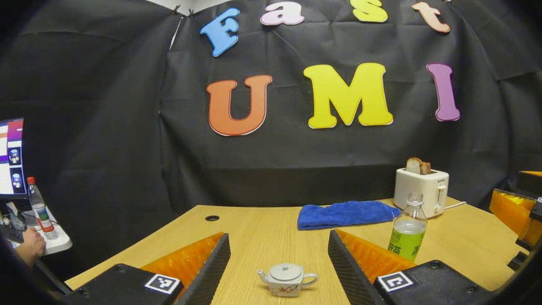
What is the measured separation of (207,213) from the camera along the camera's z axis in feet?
2.338

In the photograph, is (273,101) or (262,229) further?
(273,101)

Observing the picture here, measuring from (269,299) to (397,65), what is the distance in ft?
3.199

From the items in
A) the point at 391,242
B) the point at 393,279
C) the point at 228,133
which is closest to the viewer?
the point at 393,279

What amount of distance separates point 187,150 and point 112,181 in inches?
15.22

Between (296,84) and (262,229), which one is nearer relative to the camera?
(262,229)

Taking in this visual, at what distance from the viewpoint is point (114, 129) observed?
63.1 cm

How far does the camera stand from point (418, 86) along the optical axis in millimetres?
606

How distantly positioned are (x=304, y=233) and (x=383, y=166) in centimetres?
41.8

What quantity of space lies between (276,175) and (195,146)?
0.387 metres

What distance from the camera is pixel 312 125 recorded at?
2.435 ft

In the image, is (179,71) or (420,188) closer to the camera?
(420,188)

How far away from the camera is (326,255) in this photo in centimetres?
38.7

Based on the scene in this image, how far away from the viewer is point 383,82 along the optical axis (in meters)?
0.661

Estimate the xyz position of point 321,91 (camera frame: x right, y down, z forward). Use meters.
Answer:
(0.199, -0.278, 0.733)

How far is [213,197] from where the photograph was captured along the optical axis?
0.840 metres

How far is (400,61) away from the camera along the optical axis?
63.2 centimetres

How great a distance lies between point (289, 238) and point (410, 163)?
0.488 metres

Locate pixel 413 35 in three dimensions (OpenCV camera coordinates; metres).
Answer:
(0.676, -0.646, 0.593)

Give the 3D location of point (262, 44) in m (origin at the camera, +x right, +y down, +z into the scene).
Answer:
(-0.043, -0.586, 0.816)

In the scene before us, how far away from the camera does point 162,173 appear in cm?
84.3

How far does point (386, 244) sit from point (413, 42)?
956 mm

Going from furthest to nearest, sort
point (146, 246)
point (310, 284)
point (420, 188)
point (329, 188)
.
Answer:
point (329, 188) > point (420, 188) > point (146, 246) > point (310, 284)
